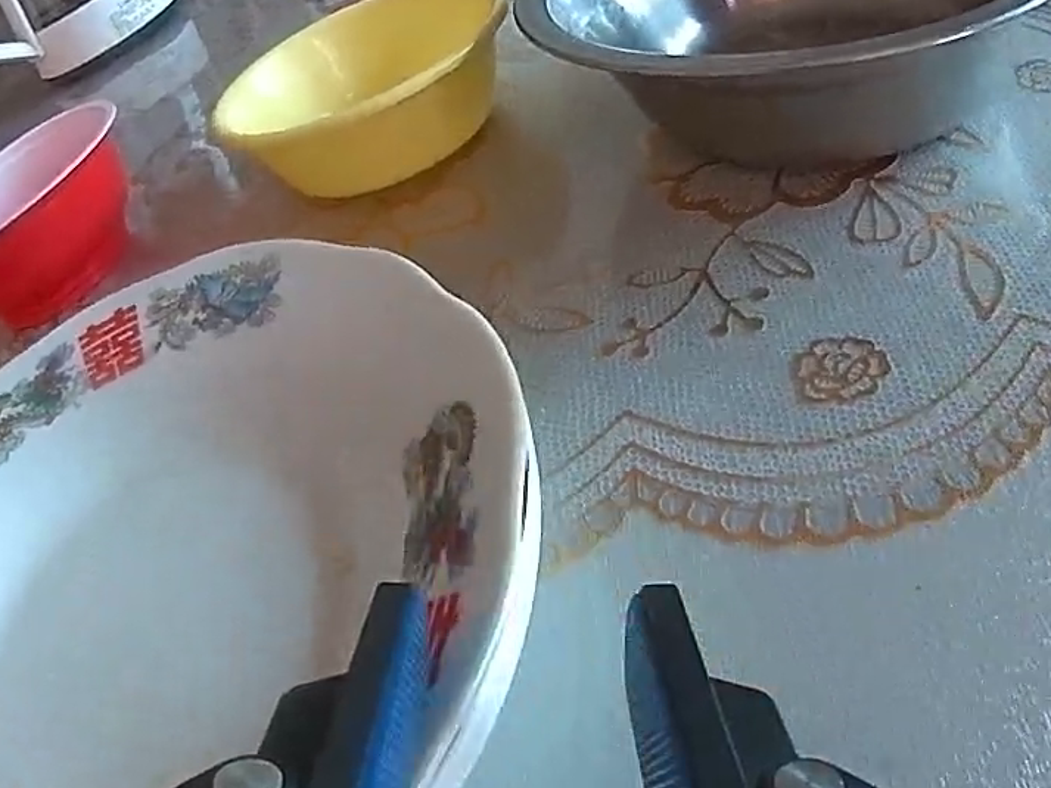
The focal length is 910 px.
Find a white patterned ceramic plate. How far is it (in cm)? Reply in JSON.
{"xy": [155, 526], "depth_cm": 20.9}
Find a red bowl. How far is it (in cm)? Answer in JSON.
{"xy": [15, 248], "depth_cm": 29.9}
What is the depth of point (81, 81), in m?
0.619
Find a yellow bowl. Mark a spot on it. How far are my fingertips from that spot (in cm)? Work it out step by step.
Where the fingertips would meet: at (531, 619), depth ≈ 12.9 cm
Yellow bowl: at (392, 100), depth ≈ 26.9 cm
Forward = object depth − fingertip depth = 26.9 − 12.9 = 14.0 cm
Right of the fingertips ≈ -4.2 cm
Down from the fingertips ≈ -11.9 cm
Total distance = √(forward² + right² + down²) = √(14.0² + (-4.2)² + (-11.9)²) = 18.8 cm
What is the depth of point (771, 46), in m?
0.289
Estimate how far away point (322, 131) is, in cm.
27.3
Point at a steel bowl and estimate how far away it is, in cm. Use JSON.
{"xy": [793, 15], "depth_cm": 28.3}
